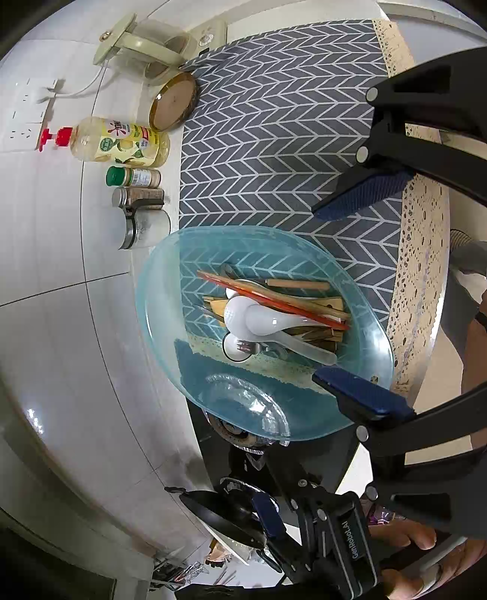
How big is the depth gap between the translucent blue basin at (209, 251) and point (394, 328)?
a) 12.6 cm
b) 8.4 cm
a
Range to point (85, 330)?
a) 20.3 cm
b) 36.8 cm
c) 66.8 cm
b
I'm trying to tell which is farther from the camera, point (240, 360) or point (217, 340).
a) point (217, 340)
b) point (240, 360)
a
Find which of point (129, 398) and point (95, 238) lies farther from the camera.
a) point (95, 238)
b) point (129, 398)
b
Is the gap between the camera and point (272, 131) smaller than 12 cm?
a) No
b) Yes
a
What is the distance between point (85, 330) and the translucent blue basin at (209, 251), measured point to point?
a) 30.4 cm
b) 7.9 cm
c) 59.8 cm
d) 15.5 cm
a
